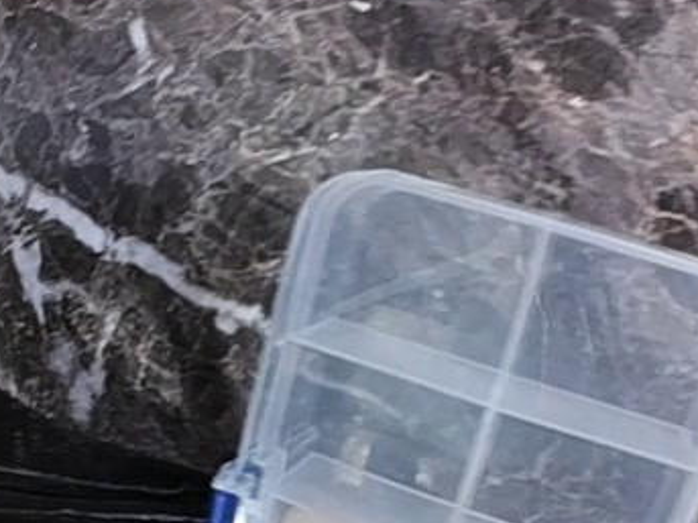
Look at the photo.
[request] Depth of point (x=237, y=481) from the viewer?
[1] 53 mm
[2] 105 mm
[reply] [2] 105 mm
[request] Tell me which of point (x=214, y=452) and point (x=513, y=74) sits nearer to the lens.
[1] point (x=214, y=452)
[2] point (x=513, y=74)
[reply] [2] point (x=513, y=74)
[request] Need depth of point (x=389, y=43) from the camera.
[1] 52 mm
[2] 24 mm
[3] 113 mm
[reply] [3] 113 mm
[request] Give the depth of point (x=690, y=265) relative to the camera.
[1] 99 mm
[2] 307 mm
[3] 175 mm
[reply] [1] 99 mm
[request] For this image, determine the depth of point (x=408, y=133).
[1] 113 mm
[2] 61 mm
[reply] [1] 113 mm
